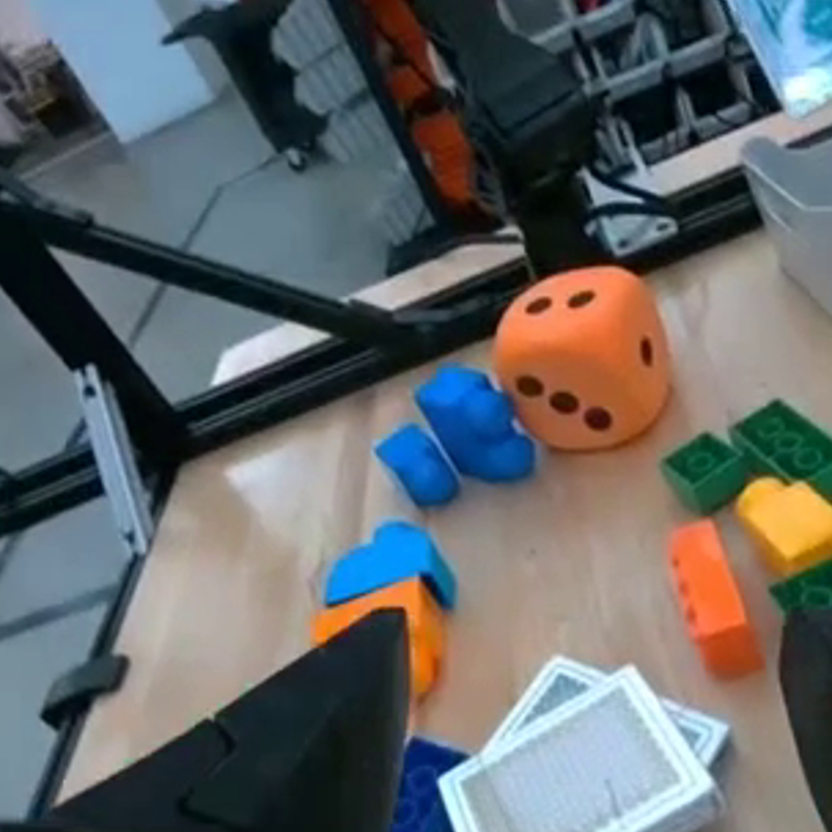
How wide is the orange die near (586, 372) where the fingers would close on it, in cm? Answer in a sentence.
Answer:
Side to side, the width of the orange die near (586, 372) is about 9.8 cm.
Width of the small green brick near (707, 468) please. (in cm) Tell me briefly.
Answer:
The small green brick near (707, 468) measures 3.7 cm across.
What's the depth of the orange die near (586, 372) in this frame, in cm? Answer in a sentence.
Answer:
The z-distance from the camera to the orange die near (586, 372) is 49.0 cm.
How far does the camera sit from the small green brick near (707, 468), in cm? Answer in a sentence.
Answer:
The small green brick near (707, 468) has a depth from the camera of 44.1 cm.
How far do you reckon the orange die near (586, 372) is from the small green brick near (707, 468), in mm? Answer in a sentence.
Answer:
The Euclidean distance from the orange die near (586, 372) to the small green brick near (707, 468) measures 92 mm.
